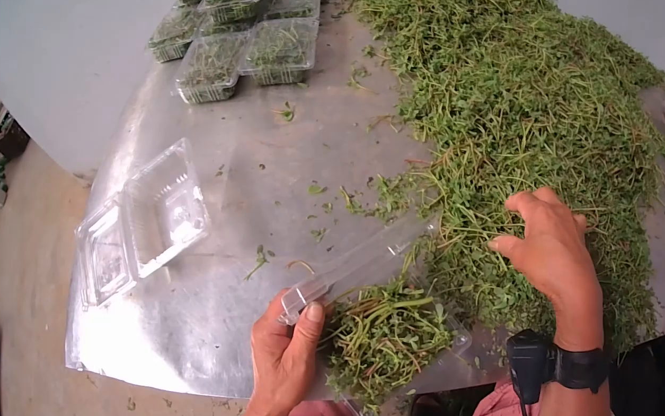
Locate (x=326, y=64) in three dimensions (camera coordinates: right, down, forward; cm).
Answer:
(-2.0, -23.7, 50.6)

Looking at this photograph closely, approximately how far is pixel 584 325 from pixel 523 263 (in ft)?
0.254

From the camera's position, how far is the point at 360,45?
0.533 metres

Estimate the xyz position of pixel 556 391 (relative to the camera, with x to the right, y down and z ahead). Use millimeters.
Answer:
(194, 163, 205)

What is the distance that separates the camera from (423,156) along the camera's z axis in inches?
16.57

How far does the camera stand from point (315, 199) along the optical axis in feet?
1.296

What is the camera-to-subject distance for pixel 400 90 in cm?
47.8

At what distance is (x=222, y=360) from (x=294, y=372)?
0.391ft

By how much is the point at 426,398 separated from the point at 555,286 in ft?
1.738

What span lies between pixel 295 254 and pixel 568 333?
11.35 inches

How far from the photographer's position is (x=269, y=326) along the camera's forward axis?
26.3 cm

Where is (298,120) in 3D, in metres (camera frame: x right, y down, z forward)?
(-0.052, -0.124, 0.452)

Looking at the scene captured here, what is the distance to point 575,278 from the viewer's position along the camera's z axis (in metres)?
0.200

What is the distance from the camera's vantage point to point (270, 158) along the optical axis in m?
0.422

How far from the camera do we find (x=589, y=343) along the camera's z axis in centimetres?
18.3

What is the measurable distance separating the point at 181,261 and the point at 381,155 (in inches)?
11.33

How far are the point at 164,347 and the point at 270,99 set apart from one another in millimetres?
367

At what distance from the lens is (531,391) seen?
0.704ft
